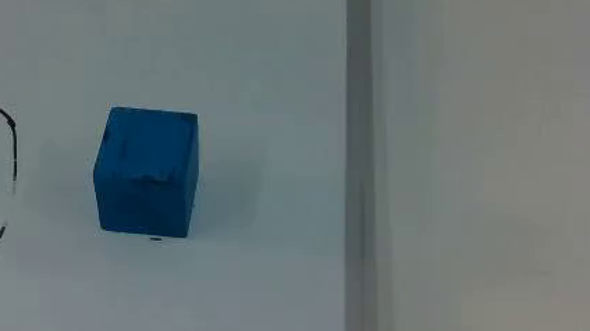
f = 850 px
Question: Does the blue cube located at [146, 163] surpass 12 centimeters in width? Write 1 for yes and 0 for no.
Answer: 0

